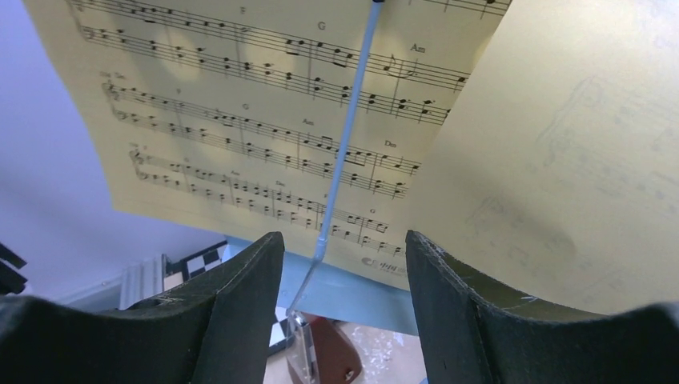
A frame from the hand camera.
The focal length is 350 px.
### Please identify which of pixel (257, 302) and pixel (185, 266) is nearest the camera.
pixel (257, 302)

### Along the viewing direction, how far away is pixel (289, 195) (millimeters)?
193

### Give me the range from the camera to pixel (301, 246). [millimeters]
218

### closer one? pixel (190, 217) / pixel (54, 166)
pixel (190, 217)

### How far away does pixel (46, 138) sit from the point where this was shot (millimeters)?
575

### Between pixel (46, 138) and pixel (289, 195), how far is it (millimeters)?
614

